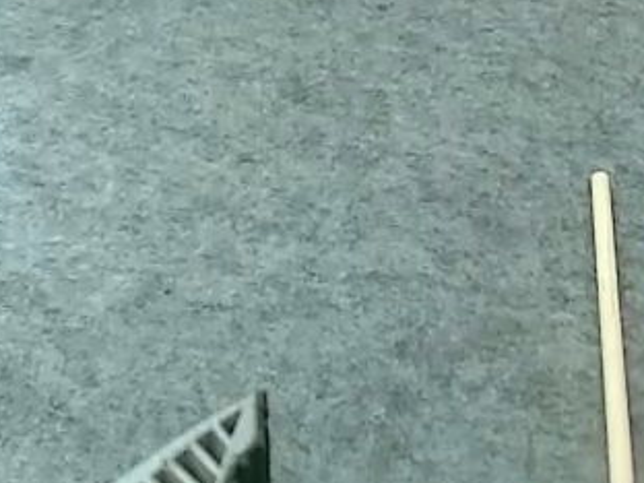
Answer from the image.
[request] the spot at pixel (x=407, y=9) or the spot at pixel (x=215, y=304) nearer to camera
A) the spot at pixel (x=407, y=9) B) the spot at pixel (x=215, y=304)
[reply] B
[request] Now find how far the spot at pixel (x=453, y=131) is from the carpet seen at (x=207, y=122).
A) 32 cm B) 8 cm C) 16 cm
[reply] B
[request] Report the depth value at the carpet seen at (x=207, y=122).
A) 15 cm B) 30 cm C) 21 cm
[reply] B
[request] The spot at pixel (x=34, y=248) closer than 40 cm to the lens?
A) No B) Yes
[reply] B
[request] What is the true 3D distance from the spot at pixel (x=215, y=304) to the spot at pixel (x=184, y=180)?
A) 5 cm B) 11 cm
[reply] A
